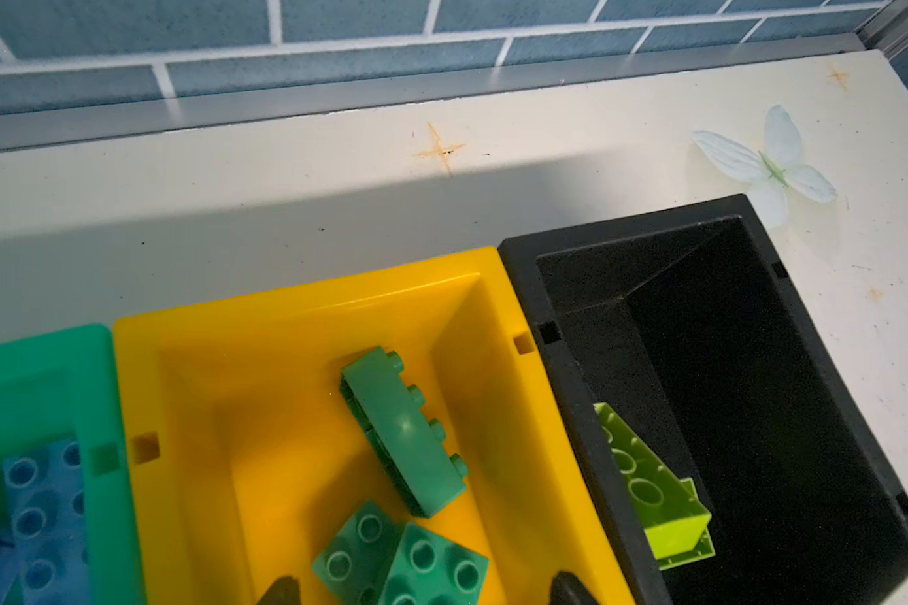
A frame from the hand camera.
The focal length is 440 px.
The blue brick at column 53, row 19 relative to the end effector axis, up/down, as seen from the wrist camera?
Answer: Up by 4.7 inches.
Could you estimate how far the light blue lego at column 40, row 474 is from the fingertips of the gripper?
Answer: 5.6 inches.
The yellow bin at column 253, row 462 closer than 2 inches to the fingertips?
Answer: No.
How far is it, along the gripper's heading, from the fingertips to the blue brick at column 53, row 19?
Answer: 7.1 inches.
What forward advance puts the fingertips level with the black bin at column 667, row 315?
Answer: 5.7 inches.
How far across, left or right, is the black bin at column 667, row 315 from the jaws?
Answer: Right by 5.1 inches.
